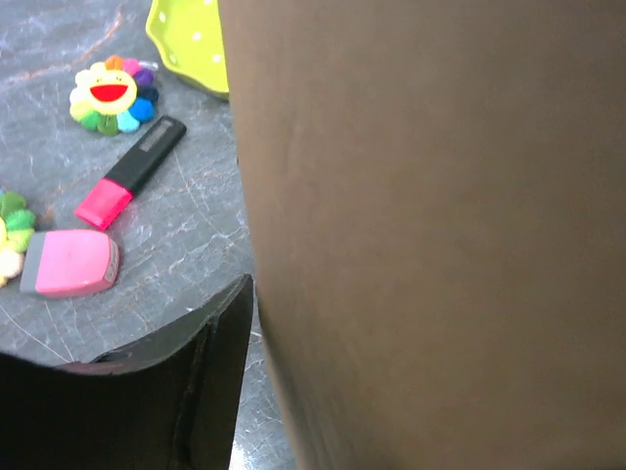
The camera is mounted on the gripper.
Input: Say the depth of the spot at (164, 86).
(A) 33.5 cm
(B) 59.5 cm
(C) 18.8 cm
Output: (A)
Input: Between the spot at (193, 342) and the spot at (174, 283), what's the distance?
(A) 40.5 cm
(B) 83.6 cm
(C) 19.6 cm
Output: (C)
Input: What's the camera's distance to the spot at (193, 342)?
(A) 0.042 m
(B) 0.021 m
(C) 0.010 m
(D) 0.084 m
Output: (D)
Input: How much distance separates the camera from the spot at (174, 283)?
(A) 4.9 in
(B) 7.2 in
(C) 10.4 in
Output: (C)
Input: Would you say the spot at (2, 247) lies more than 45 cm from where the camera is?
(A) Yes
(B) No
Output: (B)
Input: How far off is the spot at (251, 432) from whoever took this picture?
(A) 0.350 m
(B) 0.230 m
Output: (B)
